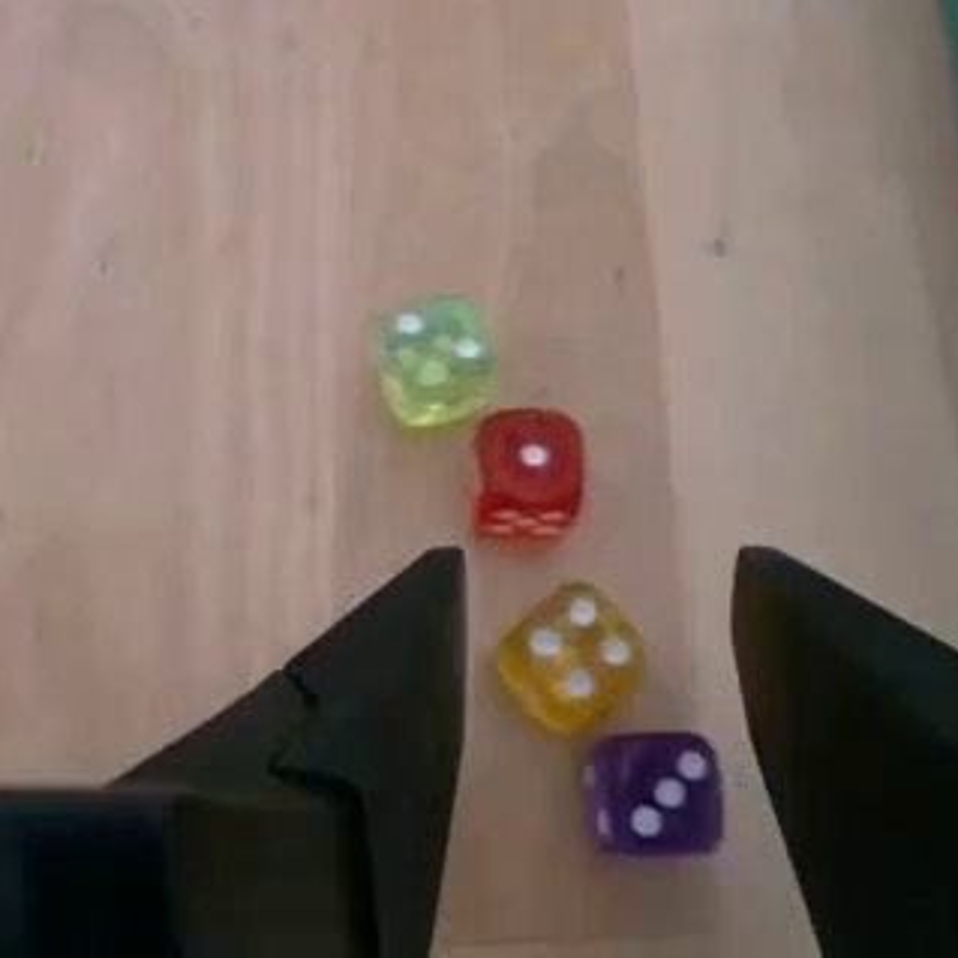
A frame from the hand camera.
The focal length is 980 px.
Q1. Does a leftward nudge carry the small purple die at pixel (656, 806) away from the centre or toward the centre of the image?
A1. Toward the centre.

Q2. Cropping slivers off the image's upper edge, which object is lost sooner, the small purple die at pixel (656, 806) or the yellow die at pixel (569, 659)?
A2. The yellow die.

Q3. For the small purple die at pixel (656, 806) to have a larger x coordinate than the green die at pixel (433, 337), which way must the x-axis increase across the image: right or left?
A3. Right.

